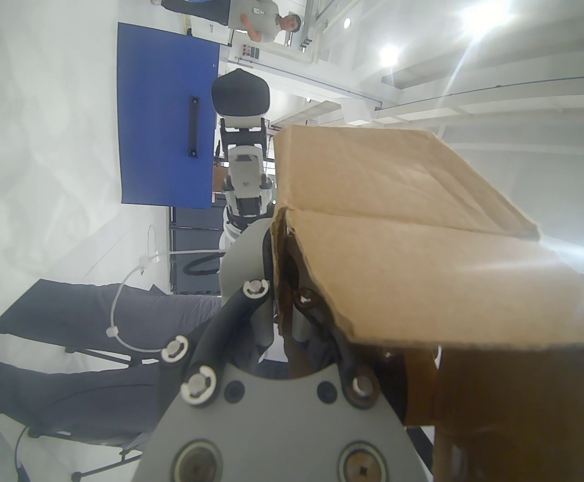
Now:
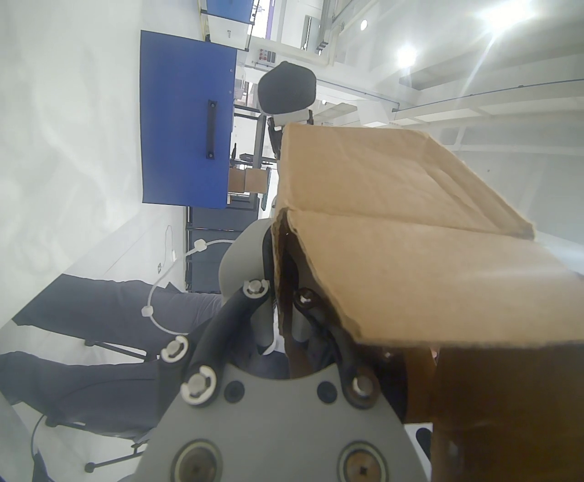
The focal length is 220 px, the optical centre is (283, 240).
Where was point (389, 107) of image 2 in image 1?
[372, 105]
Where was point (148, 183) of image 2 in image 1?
[127, 184]
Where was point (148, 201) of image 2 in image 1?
[127, 202]
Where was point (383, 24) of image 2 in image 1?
[366, 23]
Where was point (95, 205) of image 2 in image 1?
[71, 207]
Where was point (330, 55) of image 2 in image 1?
[313, 53]
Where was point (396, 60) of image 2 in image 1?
[379, 58]
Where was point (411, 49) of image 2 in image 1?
[393, 48]
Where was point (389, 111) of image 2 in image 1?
[372, 109]
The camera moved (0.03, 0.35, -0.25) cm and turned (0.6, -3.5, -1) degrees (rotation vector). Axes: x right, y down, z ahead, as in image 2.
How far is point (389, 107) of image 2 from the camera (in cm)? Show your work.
Match in image 1: (372, 105)
Lens distortion: small
Corrected for the turn = (372, 105) rotated by (-0.6, 3.5, 1) degrees = (390, 106)
Shift in x = 390 - 389 = 1 px, too small to triangulate
Depth: about 544.3 cm
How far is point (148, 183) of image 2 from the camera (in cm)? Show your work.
Match in image 1: (127, 184)
Lens distortion: small
Corrected for the turn = (127, 184) rotated by (-0.6, 3.5, 1) degrees = (148, 186)
Shift in y = 186 - 183 = 3 px, too small to triangulate
Depth: about 51.7 cm
